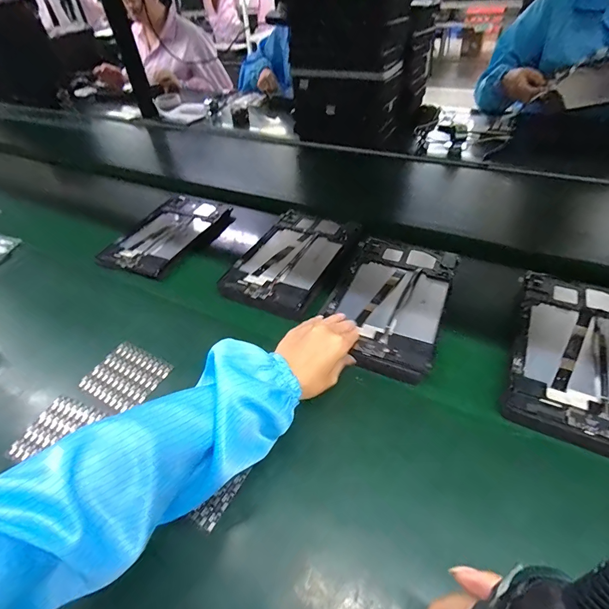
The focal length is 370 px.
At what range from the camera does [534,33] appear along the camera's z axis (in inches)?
37.97

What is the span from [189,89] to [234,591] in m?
1.763

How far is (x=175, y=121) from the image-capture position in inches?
47.44

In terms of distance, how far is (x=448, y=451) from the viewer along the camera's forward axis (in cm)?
37.1

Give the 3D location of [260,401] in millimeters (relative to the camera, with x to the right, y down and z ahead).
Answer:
(-39, 87, 331)

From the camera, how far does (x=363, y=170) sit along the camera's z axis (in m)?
1.016

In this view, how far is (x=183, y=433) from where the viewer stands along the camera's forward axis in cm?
30.0

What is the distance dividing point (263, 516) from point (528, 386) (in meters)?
0.310

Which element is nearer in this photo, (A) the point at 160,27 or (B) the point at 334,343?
(B) the point at 334,343

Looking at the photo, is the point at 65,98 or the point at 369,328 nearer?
the point at 369,328

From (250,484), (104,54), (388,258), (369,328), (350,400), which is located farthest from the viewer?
(104,54)

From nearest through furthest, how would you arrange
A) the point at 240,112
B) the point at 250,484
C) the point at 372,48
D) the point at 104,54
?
the point at 250,484, the point at 372,48, the point at 240,112, the point at 104,54

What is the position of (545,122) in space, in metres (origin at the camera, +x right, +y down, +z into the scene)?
(0.650, -0.491, 0.991)

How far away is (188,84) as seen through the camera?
61.06 inches

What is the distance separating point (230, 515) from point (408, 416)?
8.21 inches

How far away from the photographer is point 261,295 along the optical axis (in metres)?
0.535

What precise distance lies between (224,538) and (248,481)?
5.2 centimetres

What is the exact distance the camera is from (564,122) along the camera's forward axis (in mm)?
969

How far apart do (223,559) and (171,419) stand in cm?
15.0

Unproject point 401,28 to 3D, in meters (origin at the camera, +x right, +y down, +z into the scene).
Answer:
(0.210, -0.597, 0.796)

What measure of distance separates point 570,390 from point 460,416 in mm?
118

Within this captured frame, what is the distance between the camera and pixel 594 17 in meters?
0.894
